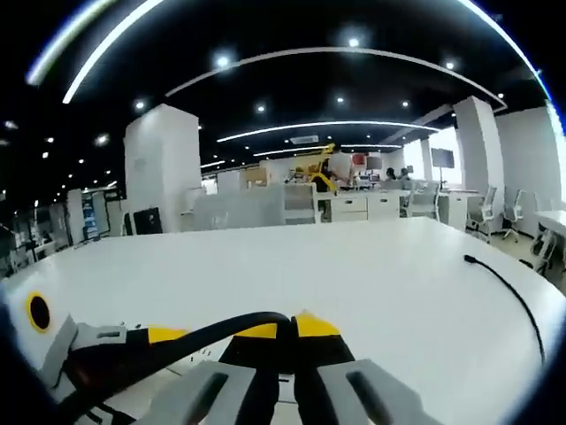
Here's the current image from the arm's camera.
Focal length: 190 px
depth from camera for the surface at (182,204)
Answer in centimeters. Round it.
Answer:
About 259 centimeters
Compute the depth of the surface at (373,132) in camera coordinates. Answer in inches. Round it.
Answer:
About 195 inches
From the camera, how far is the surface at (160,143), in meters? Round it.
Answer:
About 2.05 meters
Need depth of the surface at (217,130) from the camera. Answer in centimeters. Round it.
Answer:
About 422 centimeters
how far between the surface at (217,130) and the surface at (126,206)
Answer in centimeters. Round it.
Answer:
About 302 centimeters
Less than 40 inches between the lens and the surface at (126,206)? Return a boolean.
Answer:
False
